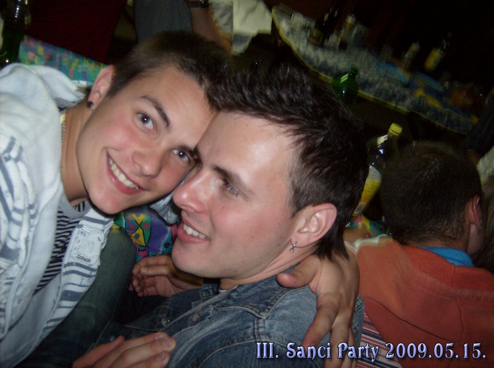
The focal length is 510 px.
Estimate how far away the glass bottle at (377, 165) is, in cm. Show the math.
Edges: (396, 123), (353, 215)
Actual span ≈ 27.9 cm
Span in pixels = √((396 − 353)² + (215 − 123)²) = 102 px
Depth = focal length × actual span / span in pixels = 510 × 27.9 / 102 = 139.5 cm
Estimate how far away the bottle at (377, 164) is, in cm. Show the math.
Edges: (396, 123), (353, 215)
Actual span ≈ 27.9 cm
Span in pixels = √((396 − 353)² + (215 − 123)²) = 102 px
Depth = focal length × actual span / span in pixels = 510 × 27.9 / 102 = 139.5 cm
